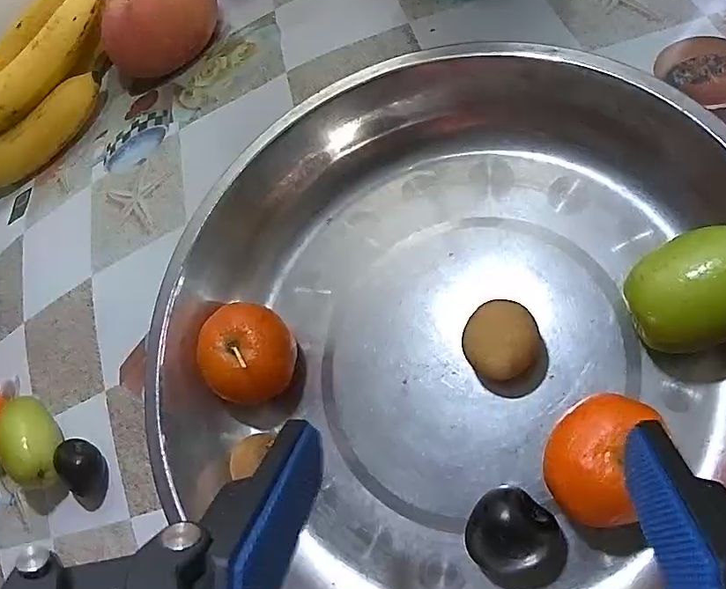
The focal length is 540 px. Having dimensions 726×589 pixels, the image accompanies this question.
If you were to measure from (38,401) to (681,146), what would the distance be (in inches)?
11.79

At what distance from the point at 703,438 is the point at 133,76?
334 mm

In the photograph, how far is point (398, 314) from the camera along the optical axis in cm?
19.5

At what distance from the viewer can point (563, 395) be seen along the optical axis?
0.545ft

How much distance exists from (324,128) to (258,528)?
0.16 m

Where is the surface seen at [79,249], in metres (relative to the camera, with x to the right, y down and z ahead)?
(-0.158, -0.024, 0.269)

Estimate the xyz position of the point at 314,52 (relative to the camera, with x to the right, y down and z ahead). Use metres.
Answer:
(-0.028, -0.121, 0.253)

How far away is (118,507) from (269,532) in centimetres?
17.3

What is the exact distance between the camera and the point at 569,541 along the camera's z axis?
151 mm

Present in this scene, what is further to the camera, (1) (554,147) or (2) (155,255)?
(2) (155,255)

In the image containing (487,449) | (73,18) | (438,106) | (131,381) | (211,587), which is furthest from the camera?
(73,18)

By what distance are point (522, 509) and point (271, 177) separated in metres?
0.15

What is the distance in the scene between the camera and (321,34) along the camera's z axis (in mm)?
256

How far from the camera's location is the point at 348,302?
0.20 m

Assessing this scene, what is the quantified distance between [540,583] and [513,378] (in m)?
0.07

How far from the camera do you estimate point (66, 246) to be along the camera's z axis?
274mm

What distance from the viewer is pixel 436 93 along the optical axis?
0.636ft

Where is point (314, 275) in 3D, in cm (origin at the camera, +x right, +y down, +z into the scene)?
(-1.9, -0.7, 21.1)

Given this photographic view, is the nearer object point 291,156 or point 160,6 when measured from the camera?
point 291,156

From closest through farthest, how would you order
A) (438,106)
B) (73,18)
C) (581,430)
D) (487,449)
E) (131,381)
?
(581,430) → (487,449) → (438,106) → (131,381) → (73,18)

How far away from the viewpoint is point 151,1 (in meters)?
0.24

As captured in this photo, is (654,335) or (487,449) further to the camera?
(487,449)

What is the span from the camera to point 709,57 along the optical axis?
0.18 metres
